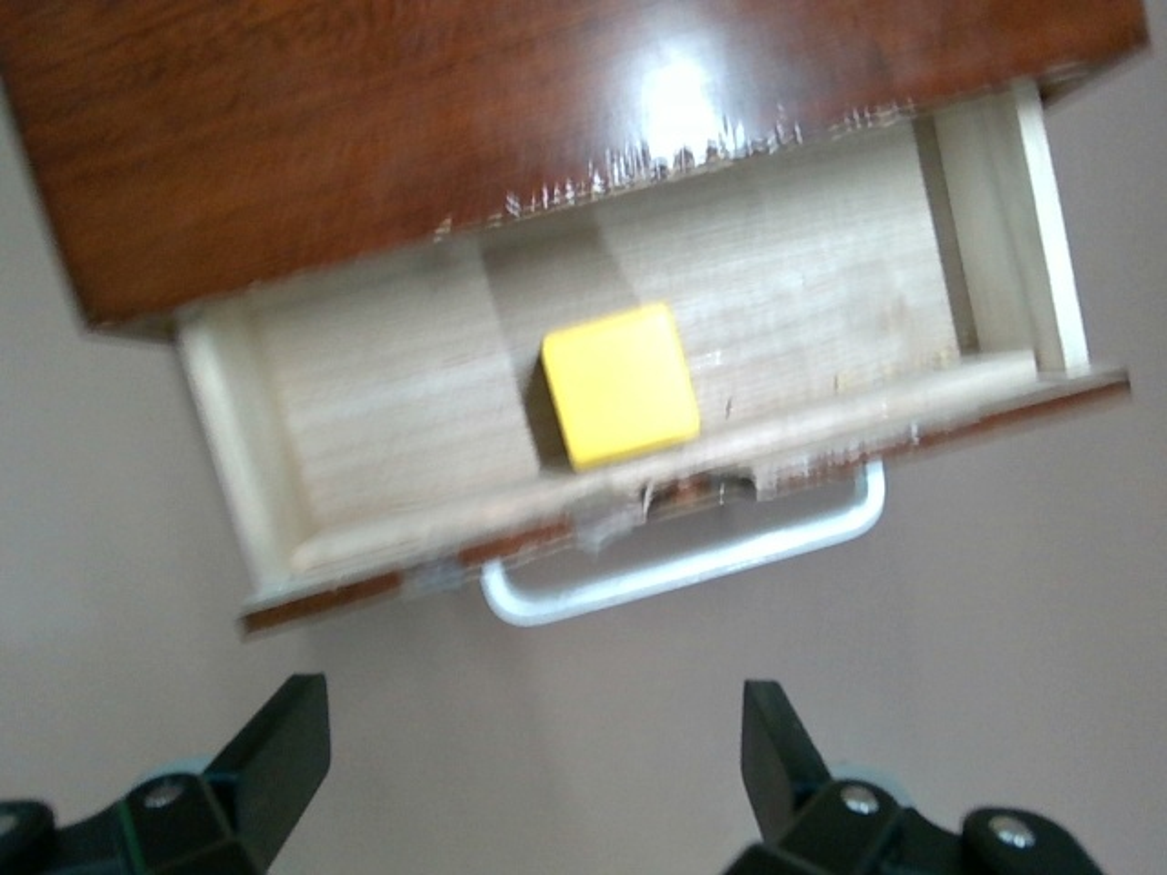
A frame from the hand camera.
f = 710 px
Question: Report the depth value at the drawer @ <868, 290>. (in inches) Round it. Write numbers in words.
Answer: twelve inches

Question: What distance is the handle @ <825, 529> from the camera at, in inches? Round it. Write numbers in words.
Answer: eleven inches

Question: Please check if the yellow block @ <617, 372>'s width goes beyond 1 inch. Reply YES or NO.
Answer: YES

